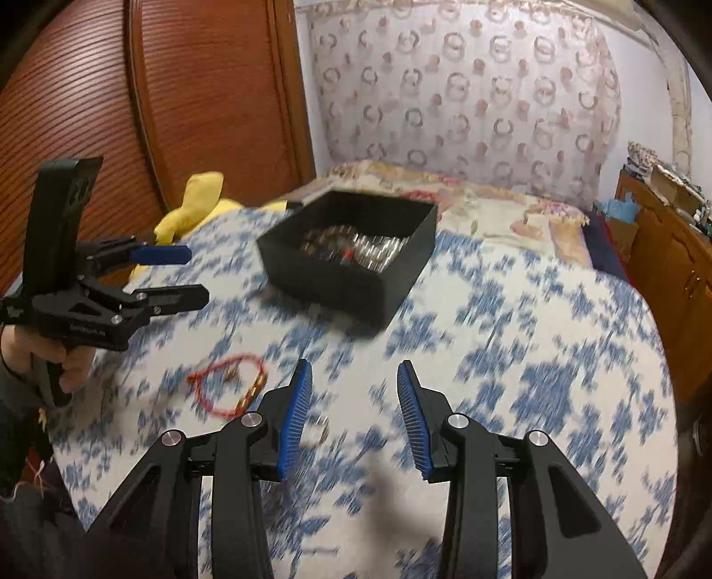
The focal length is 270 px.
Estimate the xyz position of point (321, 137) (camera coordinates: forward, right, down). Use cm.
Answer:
(203.7, -27.8, -138.8)

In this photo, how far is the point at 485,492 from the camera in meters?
0.050

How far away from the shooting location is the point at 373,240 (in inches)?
10.76

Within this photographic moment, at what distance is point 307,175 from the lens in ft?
4.806

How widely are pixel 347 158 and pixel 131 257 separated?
7.389ft

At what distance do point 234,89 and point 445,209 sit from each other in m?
1.001

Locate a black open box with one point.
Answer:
(352,258)

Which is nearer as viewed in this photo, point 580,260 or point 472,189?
point 580,260

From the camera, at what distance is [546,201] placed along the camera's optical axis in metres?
1.026

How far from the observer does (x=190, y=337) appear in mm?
230

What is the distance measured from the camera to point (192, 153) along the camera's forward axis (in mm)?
751

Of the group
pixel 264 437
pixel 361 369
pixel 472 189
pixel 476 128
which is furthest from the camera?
pixel 476 128

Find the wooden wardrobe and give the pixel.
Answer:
(134, 112)

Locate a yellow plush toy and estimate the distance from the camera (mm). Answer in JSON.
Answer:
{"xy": [196, 205], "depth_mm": 590}

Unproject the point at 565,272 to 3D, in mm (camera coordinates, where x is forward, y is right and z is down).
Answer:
(241, 239, -32)

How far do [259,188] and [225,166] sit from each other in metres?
0.224

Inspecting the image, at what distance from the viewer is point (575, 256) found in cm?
71.6

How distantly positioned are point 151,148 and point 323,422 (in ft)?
3.109

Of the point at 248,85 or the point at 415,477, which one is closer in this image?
the point at 415,477

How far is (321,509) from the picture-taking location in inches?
4.77

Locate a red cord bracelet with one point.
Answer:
[227,388]
